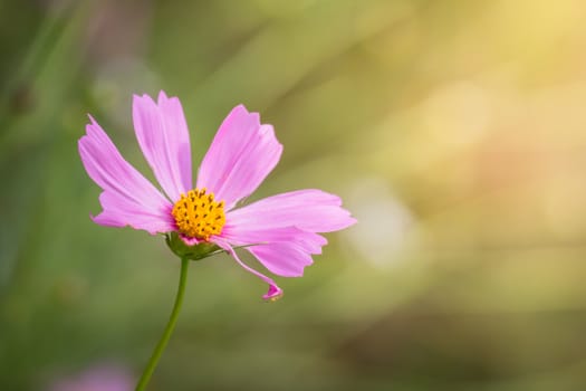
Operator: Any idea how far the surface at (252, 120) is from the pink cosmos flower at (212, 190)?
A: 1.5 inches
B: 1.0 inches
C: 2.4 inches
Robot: B
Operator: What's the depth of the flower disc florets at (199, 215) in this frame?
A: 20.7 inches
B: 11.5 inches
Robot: B
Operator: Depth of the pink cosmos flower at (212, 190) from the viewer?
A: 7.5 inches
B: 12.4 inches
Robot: B
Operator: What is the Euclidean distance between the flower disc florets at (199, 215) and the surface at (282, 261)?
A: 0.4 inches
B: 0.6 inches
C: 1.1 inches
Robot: C
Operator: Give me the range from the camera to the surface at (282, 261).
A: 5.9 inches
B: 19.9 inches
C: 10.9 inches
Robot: C
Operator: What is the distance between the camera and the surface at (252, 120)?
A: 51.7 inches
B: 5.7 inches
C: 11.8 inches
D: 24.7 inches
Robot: C
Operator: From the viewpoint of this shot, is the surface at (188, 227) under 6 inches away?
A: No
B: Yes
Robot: A
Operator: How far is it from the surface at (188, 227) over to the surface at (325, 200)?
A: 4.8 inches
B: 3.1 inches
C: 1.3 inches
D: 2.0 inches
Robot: C
